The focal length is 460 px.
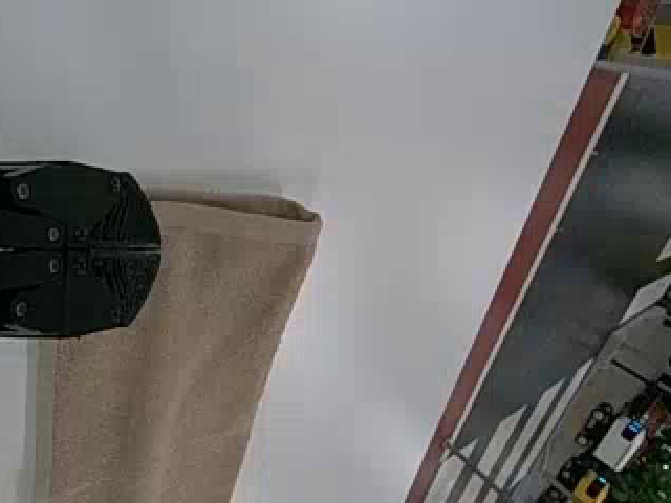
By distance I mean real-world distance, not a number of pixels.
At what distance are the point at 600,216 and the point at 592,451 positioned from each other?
5845 mm

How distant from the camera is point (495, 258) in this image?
595 mm

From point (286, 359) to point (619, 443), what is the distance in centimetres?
880.0

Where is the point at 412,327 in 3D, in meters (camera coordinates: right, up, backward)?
(0.091, -0.092, -0.550)

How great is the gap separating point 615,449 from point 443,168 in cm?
877.6

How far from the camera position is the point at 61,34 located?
0.708ft

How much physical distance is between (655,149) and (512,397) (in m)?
2.421

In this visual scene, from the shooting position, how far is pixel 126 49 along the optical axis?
237 millimetres

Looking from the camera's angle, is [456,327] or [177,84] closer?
[177,84]

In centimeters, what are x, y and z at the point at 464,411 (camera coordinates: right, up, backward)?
(100.3, -125.4, -359.6)

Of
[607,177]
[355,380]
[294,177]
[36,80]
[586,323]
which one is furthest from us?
[586,323]

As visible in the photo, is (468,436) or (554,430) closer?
(468,436)

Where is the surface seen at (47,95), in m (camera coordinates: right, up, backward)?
(-0.148, 0.080, -0.224)

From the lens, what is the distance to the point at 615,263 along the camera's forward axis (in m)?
4.542

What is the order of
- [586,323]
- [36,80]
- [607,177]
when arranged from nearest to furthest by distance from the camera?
[36,80] → [607,177] → [586,323]

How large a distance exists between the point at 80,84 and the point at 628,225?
15.817 feet

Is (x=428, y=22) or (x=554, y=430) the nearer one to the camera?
(x=428, y=22)

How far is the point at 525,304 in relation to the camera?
333.0 centimetres

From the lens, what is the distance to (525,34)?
0.431 m

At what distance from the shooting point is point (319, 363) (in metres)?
0.466

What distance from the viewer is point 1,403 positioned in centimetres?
28.0

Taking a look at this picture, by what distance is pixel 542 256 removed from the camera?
3103 mm

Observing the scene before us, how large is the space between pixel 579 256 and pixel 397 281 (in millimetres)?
3682
